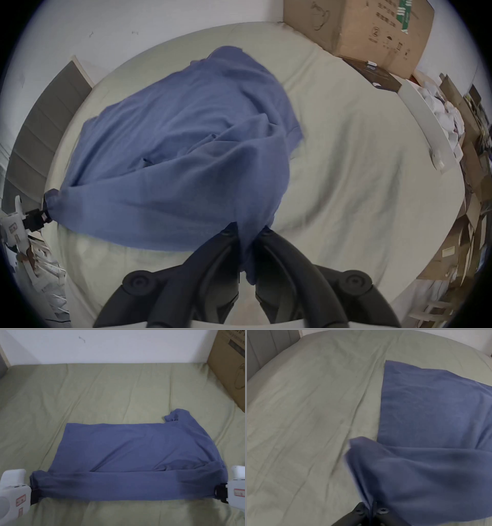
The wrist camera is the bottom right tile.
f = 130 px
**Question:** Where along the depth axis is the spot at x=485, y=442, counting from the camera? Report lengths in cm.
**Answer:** 18.2

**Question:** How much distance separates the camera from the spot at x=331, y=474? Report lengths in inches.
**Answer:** 6.3

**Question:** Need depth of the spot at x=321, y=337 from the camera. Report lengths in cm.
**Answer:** 62.8

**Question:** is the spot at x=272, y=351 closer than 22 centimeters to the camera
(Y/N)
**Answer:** N.

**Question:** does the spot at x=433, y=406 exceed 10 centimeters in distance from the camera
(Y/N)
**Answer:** Y.

